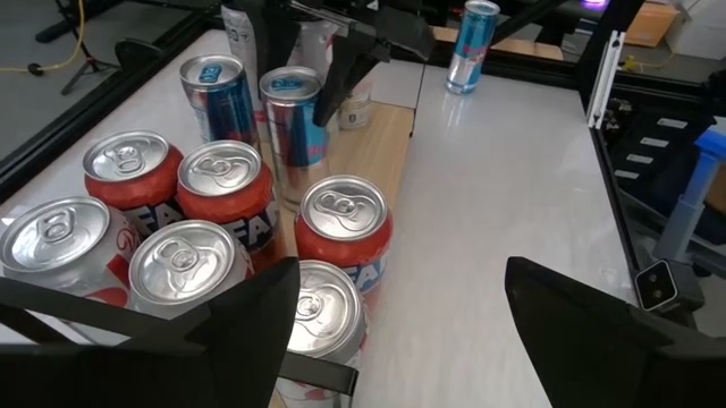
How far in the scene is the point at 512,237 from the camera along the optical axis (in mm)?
450

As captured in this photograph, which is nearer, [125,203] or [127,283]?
[127,283]

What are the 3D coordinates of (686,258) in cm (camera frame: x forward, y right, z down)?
(99.4, 87.7, 14.0)

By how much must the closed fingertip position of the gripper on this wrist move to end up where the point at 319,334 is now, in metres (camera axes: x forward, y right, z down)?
(0.073, -0.034, 0.044)

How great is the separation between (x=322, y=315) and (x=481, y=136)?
18.32 inches

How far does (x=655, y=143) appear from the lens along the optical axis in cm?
71.0

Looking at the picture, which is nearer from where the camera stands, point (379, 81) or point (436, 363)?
point (436, 363)

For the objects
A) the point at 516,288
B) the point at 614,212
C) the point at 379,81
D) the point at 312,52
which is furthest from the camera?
the point at 379,81

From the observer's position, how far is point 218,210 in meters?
0.237

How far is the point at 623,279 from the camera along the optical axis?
421mm

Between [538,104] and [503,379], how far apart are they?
0.486 metres

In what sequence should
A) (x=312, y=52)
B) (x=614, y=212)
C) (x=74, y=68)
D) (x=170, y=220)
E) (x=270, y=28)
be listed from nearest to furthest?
(x=170, y=220)
(x=270, y=28)
(x=312, y=52)
(x=614, y=212)
(x=74, y=68)

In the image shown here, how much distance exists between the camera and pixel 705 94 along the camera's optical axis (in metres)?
0.644

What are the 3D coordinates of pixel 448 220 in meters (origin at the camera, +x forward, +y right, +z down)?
(0.462, 0.103, 0.016)

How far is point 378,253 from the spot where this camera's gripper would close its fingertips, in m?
0.125

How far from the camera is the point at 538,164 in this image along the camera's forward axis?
53.8 cm

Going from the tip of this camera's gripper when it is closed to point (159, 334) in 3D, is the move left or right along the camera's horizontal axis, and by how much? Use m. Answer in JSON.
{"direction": "left", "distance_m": 0.045}

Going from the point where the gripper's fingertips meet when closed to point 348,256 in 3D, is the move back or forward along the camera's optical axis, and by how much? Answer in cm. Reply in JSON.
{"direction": "forward", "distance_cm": 11.5}

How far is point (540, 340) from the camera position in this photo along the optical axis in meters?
0.088

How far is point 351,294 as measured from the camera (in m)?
0.196

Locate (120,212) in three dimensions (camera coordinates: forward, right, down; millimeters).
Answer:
(235, -158, 3)

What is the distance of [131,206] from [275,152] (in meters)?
0.126

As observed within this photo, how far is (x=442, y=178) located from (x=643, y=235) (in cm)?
91.4

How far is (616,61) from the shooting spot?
59.4cm

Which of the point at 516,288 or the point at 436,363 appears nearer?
the point at 516,288

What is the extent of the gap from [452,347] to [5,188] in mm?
536

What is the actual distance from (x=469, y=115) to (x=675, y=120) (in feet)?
1.332
